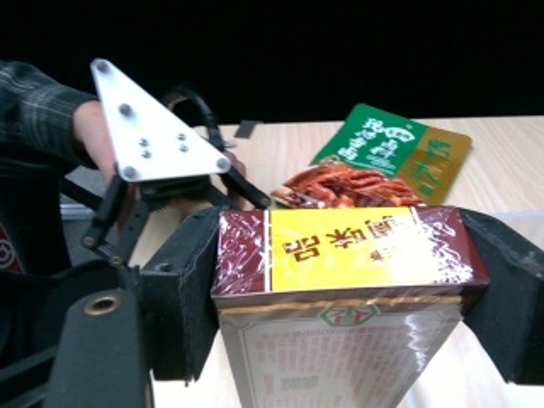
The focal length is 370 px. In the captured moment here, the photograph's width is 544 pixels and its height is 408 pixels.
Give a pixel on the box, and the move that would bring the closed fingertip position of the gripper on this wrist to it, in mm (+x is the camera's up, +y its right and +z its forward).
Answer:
[342,255], offset (-5, -3, -31)

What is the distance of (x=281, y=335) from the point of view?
87 mm

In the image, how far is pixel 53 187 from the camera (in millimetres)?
485

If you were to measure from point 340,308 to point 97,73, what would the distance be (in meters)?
0.204

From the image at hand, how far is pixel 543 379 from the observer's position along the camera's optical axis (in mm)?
68

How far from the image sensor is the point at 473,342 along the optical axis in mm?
262

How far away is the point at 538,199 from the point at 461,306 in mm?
381

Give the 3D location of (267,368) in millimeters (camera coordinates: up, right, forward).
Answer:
(-44, -1, 99)

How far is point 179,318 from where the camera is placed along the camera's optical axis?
0.068 m

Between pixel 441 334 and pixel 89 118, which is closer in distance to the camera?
pixel 441 334

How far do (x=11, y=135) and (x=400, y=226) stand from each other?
1.339 ft

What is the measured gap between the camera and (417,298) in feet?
0.257

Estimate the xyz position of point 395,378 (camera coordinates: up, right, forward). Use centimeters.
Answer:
(-5.6, 4.0, 11.6)

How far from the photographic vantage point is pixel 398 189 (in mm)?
385

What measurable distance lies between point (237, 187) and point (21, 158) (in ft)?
0.848

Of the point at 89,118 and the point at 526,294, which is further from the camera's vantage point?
the point at 89,118

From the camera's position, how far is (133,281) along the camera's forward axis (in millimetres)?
260

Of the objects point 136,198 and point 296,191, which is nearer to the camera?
point 136,198
